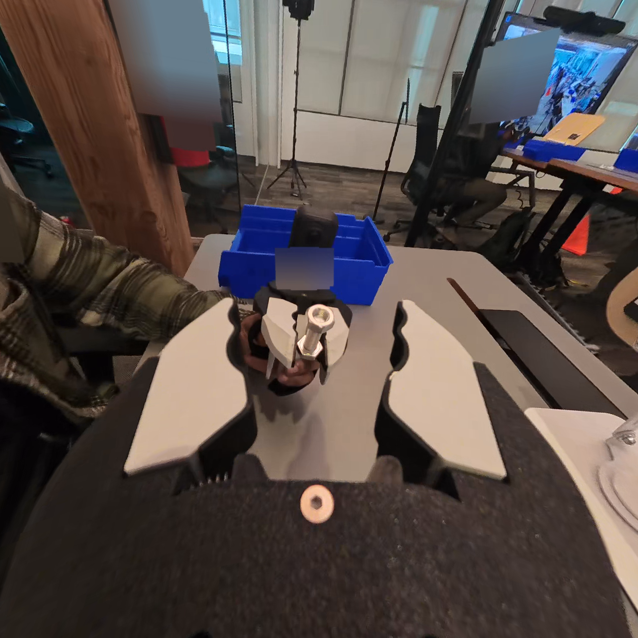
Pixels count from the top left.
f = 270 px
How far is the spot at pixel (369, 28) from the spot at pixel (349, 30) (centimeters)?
28.3 centimeters
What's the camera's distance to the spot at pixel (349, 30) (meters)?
3.625 meters
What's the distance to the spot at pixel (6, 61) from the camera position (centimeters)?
278.4 centimeters
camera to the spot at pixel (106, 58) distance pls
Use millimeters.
474 millimeters
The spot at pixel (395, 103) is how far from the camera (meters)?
4.163 meters
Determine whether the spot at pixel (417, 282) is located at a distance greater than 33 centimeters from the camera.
Yes
